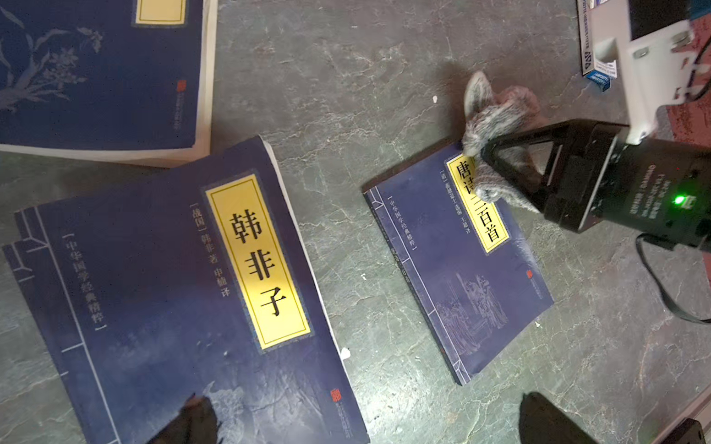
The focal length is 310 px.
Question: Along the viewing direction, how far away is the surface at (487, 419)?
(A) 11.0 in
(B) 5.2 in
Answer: (A)

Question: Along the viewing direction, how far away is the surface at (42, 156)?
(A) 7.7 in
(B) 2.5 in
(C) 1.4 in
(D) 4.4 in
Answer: (A)

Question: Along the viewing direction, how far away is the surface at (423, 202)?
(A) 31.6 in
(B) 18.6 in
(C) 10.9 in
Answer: (C)

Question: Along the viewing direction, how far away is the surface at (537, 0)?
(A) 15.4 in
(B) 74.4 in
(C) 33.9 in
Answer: (A)

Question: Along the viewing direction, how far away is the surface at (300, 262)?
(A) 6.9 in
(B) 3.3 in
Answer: (A)

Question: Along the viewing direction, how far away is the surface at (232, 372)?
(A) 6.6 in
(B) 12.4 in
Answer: (A)

